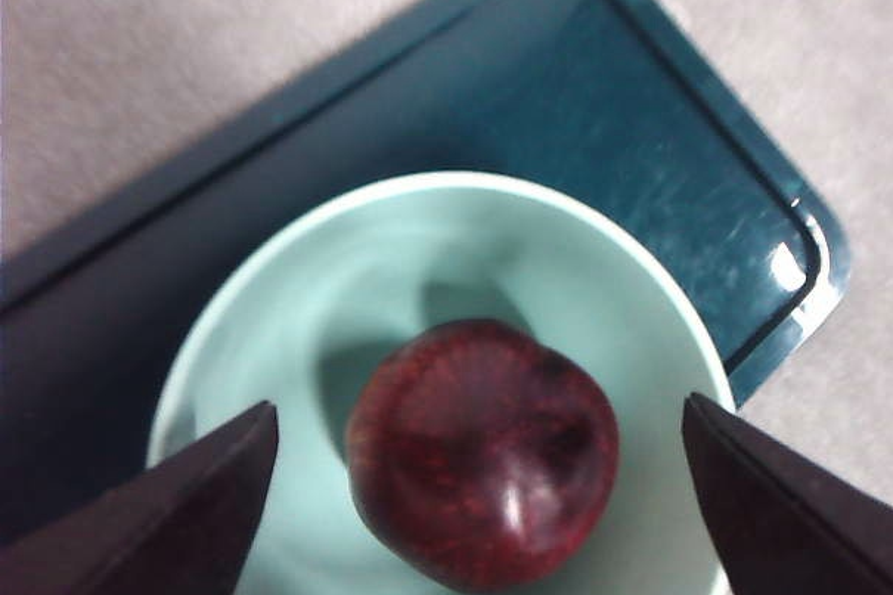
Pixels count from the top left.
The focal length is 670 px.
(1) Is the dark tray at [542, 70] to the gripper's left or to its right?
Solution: right
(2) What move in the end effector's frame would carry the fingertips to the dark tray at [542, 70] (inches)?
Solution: 1 to the right, 2 up, 5 forward
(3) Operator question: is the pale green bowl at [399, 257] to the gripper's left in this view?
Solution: yep
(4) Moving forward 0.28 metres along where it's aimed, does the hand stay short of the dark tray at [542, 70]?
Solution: nope
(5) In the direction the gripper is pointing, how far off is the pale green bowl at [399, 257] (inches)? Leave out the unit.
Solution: 3
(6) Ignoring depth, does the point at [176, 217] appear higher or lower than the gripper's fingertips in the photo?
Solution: higher
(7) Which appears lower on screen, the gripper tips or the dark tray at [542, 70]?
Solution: the gripper tips
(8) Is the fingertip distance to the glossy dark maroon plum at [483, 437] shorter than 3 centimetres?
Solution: yep
